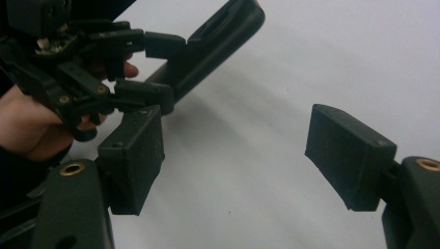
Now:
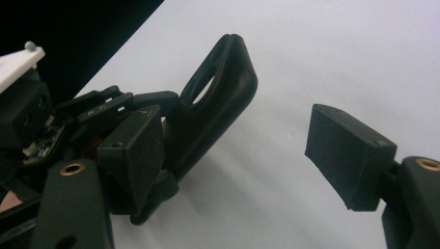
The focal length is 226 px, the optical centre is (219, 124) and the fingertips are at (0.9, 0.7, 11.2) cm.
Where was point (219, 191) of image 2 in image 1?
[209, 130]
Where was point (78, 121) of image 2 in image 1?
[89, 38]
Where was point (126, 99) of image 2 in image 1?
[136, 33]
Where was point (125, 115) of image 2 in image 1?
[130, 47]
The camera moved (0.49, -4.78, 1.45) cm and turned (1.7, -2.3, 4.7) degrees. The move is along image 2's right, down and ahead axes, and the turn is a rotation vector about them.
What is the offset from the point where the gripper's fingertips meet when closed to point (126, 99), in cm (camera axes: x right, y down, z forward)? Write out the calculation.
Same point in image 1: (136, 33)
Lens distortion: small
With the camera's turn undone = (136, 33) rotated by (-1.7, 2.3, -4.7) degrees = (140, 48)
Parallax in y = 48 - 99 = -51 px
Pixels from centre = 48 - 124 = -76 px
Depth = (focal length * move down - pixels from centre * move ahead) / parallax = (226 * (-4.78) - (-76) * 1.45) / (-51) = (-1080.28 - (-110.2)) / (-51) = -970.08 / (-51) = 19.0 cm
Right of the camera = (x - centre x) * depth / focal length = (126 - 219) * 19.0 / 226 = -7.8 cm
Down from the camera = (y - centre y) * depth / focal length = (99 - 124) * 19.0 / 226 = -2.1 cm
Offset = (right, down, depth) - fingertips = (-7.8, -2.1, 19.0) - (0.9, 0.7, 11.2) = (-8.7, -2.8, 7.8) cm
Between the fingers? no
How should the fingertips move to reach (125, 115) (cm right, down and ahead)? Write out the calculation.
Same point in image 1: (130, 47)
Lens distortion: small
With the camera's turn undone = (130, 47) rotated by (-1.7, 2.3, -4.7) degrees = (136, 62)
Parallax in y = 62 - 115 = -53 px
Pixels from centre = 62 - 124 = -62 px
Depth = (focal length * move down - pixels from centre * move ahead) / parallax = (226 * (-4.78) - (-62) * 1.45) / (-53) = (-1080.28 - (-89.9)) / (-53) = -990.38 / (-53) = 18.7 cm
Right of the camera = (x - centre x) * depth / focal length = (125 - 219) * 18.7 / 226 = -7.8 cm
Down from the camera = (y - centre y) * depth / focal length = (115 - 124) * 18.7 / 226 = -0.7 cm
Offset = (right, down, depth) - fingertips = (-7.8, -0.7, 18.7) - (0.9, 0.7, 11.2) = (-8.7, -1.4, 7.5) cm
Between the fingers? no
